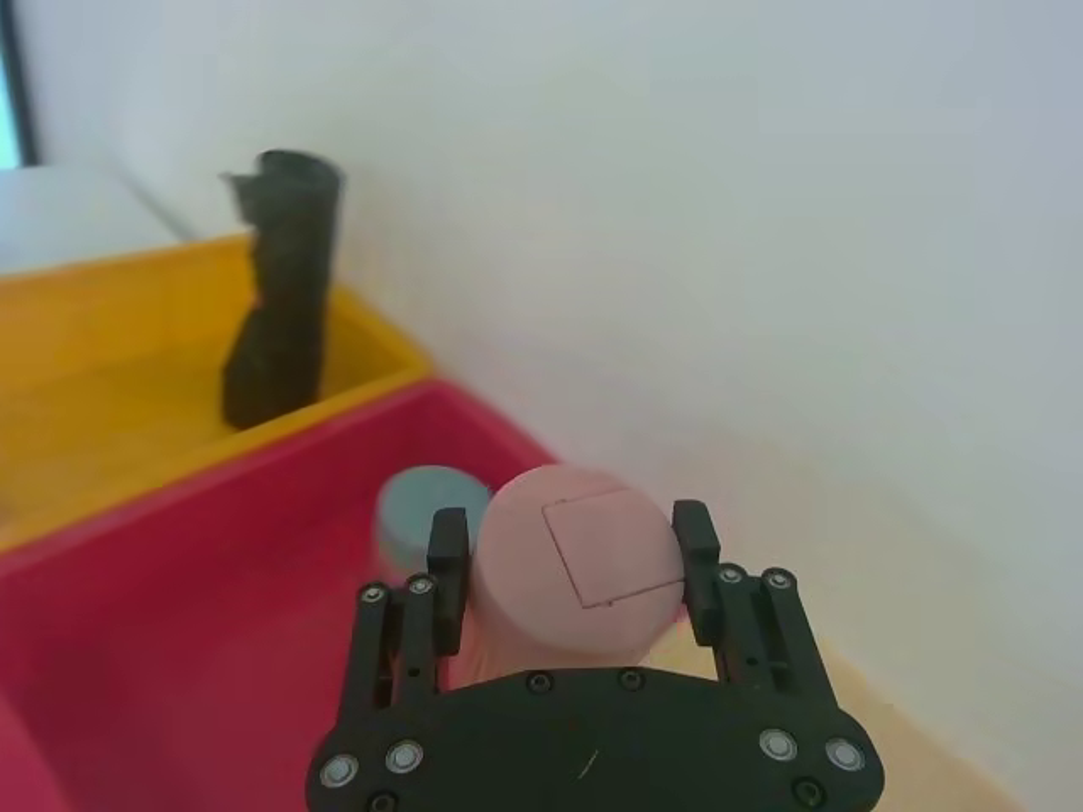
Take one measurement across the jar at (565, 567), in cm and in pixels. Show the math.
Physical size ≈ 5.1 cm
Opposite edges: (471, 579), (679, 553)
Size in pixels = √((679 − 471)² + (579 − 553)²) = 210 px
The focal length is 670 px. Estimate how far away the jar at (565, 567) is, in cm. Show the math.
Distance = focal length × physical size / size in pixels = 670 × 5.1 / 210 = 16.3 cm
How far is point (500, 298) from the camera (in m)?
0.345
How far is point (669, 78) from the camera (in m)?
0.249
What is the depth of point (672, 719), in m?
0.107
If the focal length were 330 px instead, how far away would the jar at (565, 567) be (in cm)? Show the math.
Distance = focal length × physical size / size in pixels = 330 × 5.1 / 210 = 8.0 cm
